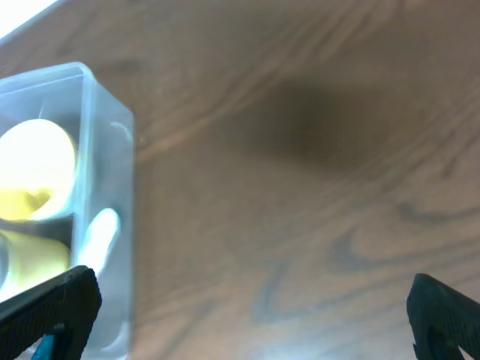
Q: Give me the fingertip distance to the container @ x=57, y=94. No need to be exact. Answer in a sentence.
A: The container @ x=57, y=94 is located 14 in from the end effector's fingertips.
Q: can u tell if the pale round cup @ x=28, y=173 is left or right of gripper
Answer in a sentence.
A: Compared with the jaws, the pale round cup @ x=28, y=173 is off to the left.
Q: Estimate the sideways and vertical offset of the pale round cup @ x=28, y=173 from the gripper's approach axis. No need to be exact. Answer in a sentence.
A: To line the gripper up with the pale round cup @ x=28, y=173 in its own frame, it should move 10 in left and 3 in down.
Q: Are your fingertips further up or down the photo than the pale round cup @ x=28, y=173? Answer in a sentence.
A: The fingertips are further down in the photo.
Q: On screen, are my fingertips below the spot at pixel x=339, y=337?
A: No.
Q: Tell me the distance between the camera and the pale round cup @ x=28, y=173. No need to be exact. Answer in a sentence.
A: In this image, the depth of the pale round cup @ x=28, y=173 is roughly 15 in.
